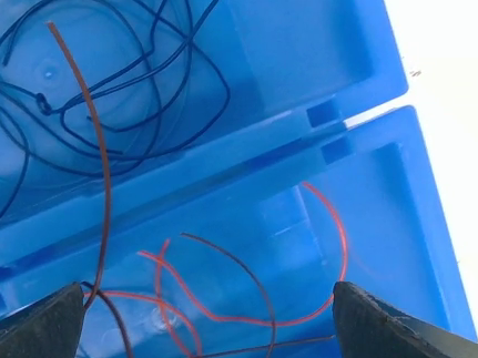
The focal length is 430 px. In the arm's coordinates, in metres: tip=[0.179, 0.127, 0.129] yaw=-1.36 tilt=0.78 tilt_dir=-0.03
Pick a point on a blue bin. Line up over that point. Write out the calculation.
Blue bin: pixel (301, 43)
Going straight down, the gripper lands at: (163, 245)
Offset right in the picture ≈ 0.056 m
Offset up in the picture ≈ 0.100 m
Picture right, in the arm's axes = (cos(yaw), sin(yaw)) = (cos(-1.36), sin(-1.36)) = (0.209, -0.978)
Picture up, in the arm's axes = (-sin(yaw), cos(yaw)) = (0.978, 0.209)
Move = offset right × picture right + offset up × picture up = 0.056 × (0.209, -0.978) + 0.100 × (0.978, 0.209) = (0.110, -0.034) m
Goal = tip + move = (0.179, 0.127) + (0.110, -0.034) = (0.289, 0.093) m
Length of the move = √(0.110² + (-0.034)²) = 0.115 m
Already lined up (within 0.02 m)? 0.115 ≥ 0.02, so no
